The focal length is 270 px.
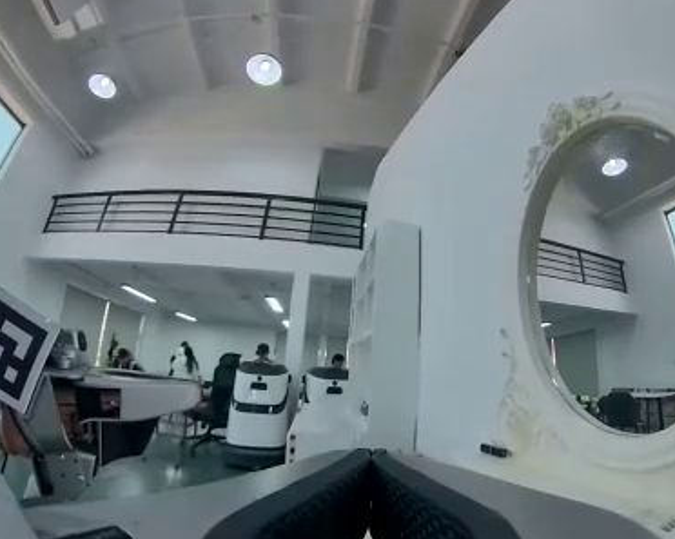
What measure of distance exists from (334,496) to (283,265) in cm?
391.2

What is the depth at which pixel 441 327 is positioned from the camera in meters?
1.059

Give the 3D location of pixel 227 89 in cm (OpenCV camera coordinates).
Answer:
(-222.6, -360.6, 499.4)

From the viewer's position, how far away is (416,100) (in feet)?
16.527

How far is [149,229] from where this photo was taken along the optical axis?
13.466 ft

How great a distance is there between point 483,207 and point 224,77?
19.240 feet

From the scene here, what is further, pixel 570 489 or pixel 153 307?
pixel 153 307

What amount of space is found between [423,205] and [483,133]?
2.155 ft

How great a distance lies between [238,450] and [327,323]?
2.649 meters

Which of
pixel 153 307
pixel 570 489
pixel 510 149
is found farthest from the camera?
pixel 153 307

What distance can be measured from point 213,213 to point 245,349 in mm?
2655

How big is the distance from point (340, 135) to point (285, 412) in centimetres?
463.1

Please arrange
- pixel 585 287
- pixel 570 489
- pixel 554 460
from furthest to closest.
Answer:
pixel 585 287, pixel 554 460, pixel 570 489

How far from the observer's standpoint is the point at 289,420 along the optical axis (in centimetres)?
265.2

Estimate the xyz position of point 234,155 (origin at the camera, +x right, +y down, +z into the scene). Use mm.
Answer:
(-1813, -2029, 4682)

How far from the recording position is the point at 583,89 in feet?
1.242

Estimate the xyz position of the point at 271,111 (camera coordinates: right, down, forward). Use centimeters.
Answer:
(-130.0, -303.3, 500.0)

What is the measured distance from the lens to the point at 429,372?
1.111 m

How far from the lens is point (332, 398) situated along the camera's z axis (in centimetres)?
257.2

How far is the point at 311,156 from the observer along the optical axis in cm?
476.1

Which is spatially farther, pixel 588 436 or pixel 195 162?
pixel 195 162

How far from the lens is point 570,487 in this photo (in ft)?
0.920

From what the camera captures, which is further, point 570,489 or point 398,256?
point 398,256
